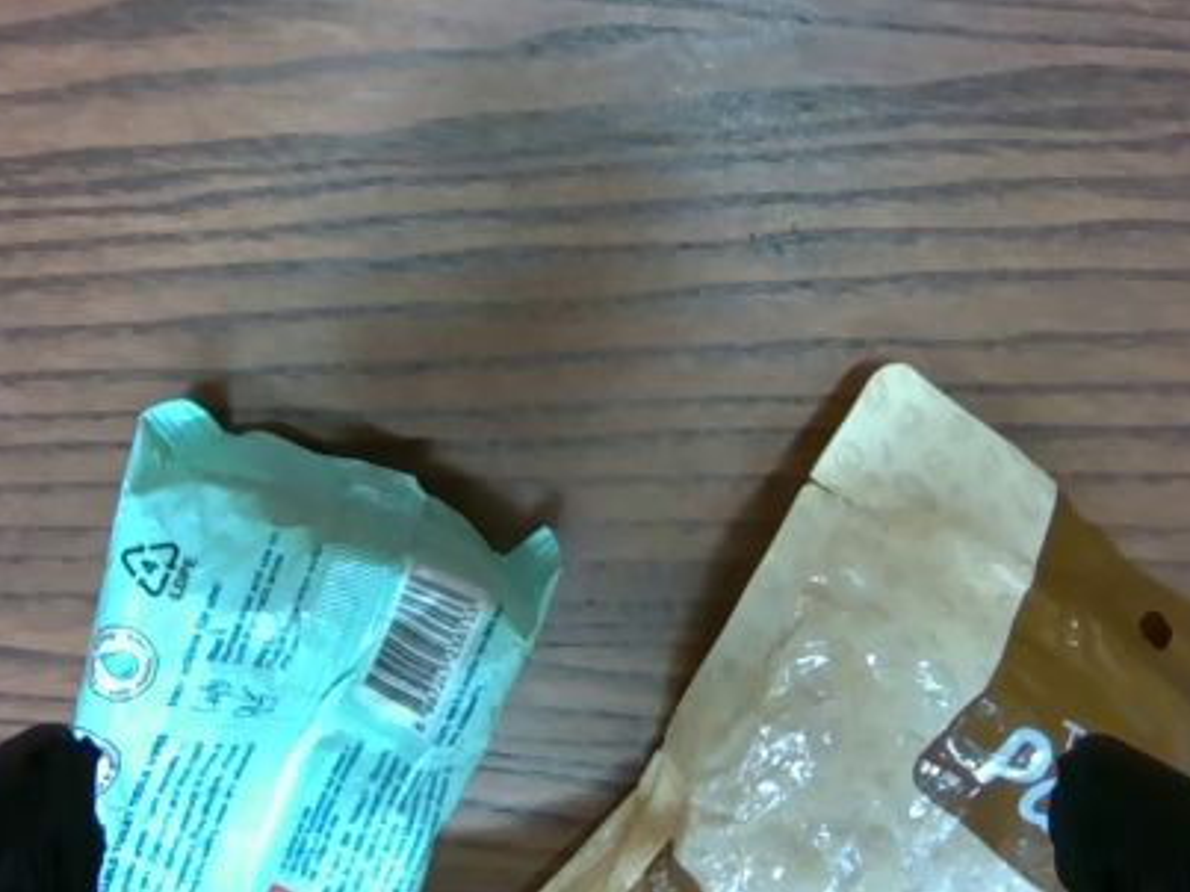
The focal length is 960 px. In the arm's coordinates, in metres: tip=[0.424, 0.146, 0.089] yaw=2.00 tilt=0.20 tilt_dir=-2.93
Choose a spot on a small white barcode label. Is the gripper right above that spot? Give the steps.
Small white barcode label: pixel (444, 606)
Where the gripper would land: (577, 499)
Error right in the picture ≈ -0.024 m
Error up in the picture ≈ -0.013 m
Picture right, in the arm's axes = (cos(yaw), sin(yaw)) = (cos(2.00), sin(2.00)) = (-0.416, 0.909)
Picture up, in the arm's axes = (-sin(yaw), cos(yaw)) = (-0.909, -0.416)
Move = error right × picture right + error up × picture up = -0.024 × (-0.416, 0.909) + (-0.013) × (-0.909, -0.416) = (0.022, -0.016) m
New position = tip + move = (0.424, 0.146) + (0.022, -0.016) = (0.446, 0.130) m
Distance to move = √(0.022² + (-0.016)²) = 0.027 m
Lined up (within 0.02 m)? 0.027 ≥ 0.02, so no
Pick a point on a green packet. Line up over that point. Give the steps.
Green packet: pixel (320, 621)
Where the gripper would land: (577, 499)
Error right in the picture ≈ -0.046 m
Error up in the picture ≈ -0.015 m
Picture right, in the arm's axes = (cos(yaw), sin(yaw)) = (cos(2.00), sin(2.00)) = (-0.416, 0.909)
Picture up, in the arm's axes = (-sin(yaw), cos(yaw)) = (-0.909, -0.416)
Move = error right × picture right + error up × picture up = -0.046 × (-0.416, 0.909) + (-0.015) × (-0.909, -0.416) = (0.033, -0.036) m
New position = tip + move = (0.424, 0.146) + (0.033, -0.036) = (0.457, 0.110) m
Distance to move = √(0.033² + (-0.036)²) = 0.049 m
Lined up to begin with (within 0.02 m)? 0.049 ≥ 0.02, so no
